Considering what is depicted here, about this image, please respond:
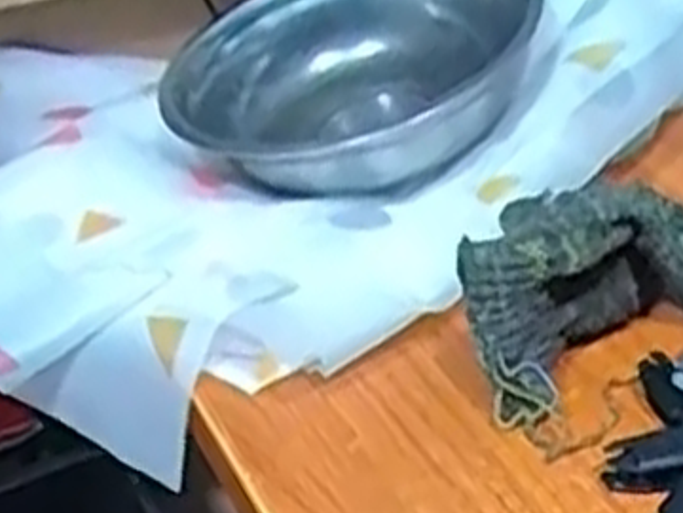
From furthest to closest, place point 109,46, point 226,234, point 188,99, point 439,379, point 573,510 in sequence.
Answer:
point 109,46
point 188,99
point 226,234
point 439,379
point 573,510

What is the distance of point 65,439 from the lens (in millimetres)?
965

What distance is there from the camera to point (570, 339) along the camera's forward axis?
1.855 ft

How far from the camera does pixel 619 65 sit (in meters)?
0.67

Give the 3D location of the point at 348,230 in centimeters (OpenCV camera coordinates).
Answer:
(0.3, -1.2, 63.3)

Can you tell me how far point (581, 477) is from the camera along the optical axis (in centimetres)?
51.1

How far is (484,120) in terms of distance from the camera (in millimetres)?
664

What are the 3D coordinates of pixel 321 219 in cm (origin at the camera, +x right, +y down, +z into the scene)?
(-1.0, -1.8, 65.2)

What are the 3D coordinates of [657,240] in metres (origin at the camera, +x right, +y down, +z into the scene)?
(0.131, -0.007, 0.545)

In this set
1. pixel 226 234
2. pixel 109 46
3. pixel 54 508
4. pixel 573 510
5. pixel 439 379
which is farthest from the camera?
pixel 54 508

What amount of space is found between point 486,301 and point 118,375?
178mm

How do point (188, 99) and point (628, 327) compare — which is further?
point (188, 99)

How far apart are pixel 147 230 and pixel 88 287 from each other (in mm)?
42

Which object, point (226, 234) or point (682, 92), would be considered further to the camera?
point (682, 92)

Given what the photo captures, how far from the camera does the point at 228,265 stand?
60.4cm

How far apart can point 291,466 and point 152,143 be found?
0.24m

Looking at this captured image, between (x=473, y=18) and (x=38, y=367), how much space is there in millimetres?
294

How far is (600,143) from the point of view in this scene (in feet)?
2.19

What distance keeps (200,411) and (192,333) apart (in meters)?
0.04

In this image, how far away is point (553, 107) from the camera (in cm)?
65.4

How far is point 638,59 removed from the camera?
67.3 cm

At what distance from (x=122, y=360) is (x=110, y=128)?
184 mm

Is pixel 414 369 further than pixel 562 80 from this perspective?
No
